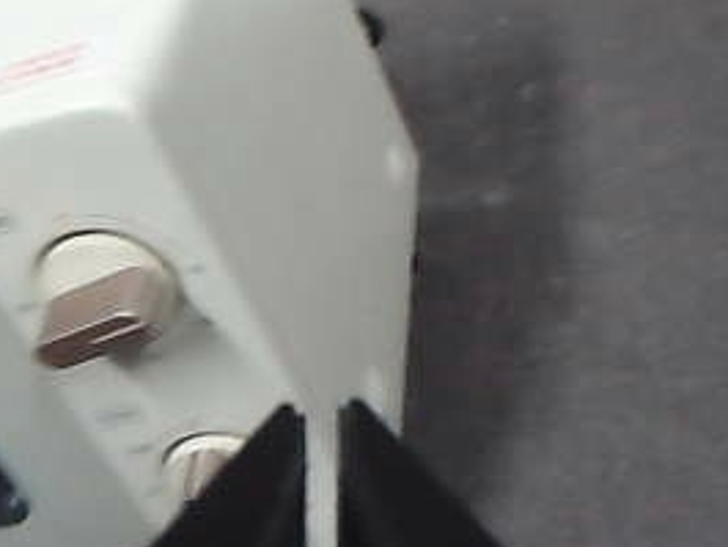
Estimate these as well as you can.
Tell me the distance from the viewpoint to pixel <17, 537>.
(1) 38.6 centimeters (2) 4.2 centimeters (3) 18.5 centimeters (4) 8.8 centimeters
(1)
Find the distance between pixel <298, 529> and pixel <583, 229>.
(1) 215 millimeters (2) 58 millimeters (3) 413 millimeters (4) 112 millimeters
(3)
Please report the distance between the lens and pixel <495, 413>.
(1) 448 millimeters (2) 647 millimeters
(1)
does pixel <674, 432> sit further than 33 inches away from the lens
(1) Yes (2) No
(2)
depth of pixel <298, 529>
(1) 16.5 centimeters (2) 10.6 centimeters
(2)
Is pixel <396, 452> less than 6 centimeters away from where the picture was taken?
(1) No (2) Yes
(1)
